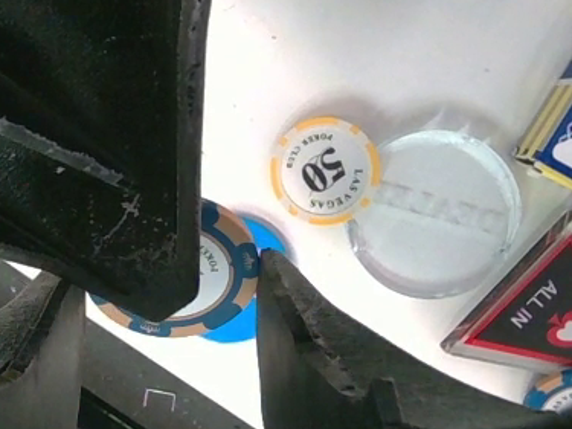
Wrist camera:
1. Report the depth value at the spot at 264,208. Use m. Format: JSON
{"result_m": 0.256}
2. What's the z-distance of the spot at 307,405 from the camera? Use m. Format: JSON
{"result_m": 0.086}
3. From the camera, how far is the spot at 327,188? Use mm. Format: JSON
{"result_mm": 247}
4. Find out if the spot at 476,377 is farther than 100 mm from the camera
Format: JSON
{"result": true}
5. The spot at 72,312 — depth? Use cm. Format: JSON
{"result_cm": 10.4}
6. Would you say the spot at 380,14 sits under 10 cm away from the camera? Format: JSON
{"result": false}
